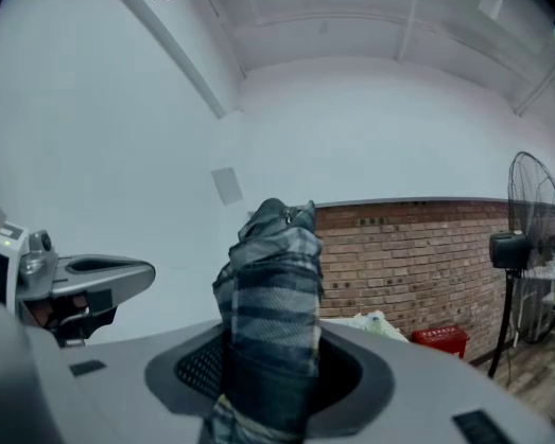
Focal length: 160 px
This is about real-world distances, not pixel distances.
**Question:** Measure the spot at pixel <221, 174> to the spot at pixel <269, 184>, straight line. Tell me briefly.
**Answer:** I'd say 0.320 metres.

**Question:** Need depth of the spot at pixel <269, 184> from the camera. Tell me briefly.
**Answer:** That's 1.076 metres.

**Question:** Compared with the spot at pixel <121, 283>, is the spot at pixel <236, 223> closer to the camera? Answer yes or no.
**Answer:** No

**Question:** Can you tell how far the spot at pixel <237, 129> is from the camera? Tell me briefly.
**Answer:** The depth is 1.026 metres.

**Question:** How far away from the viewer does the spot at pixel <412, 233> sit? Tell me briefly.
**Answer:** Roughly 0.960 metres.

**Question:** What distance is the spot at pixel <322, 158> from the camera at? Tell me briefly.
**Answer:** Around 1.050 metres.

